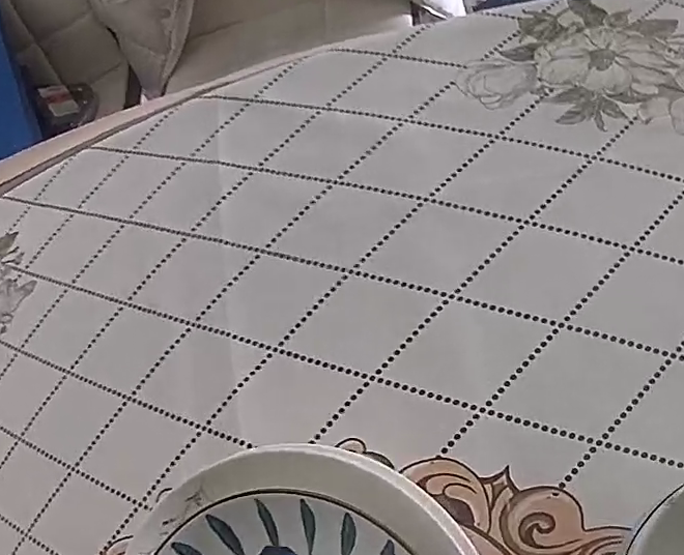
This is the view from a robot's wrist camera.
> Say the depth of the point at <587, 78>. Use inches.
14.8 in
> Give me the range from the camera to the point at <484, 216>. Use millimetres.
351 mm
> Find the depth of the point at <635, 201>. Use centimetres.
32.9 cm
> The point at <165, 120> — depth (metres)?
0.469 m
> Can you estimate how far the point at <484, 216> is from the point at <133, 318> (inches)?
8.9 in
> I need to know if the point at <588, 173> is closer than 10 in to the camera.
No
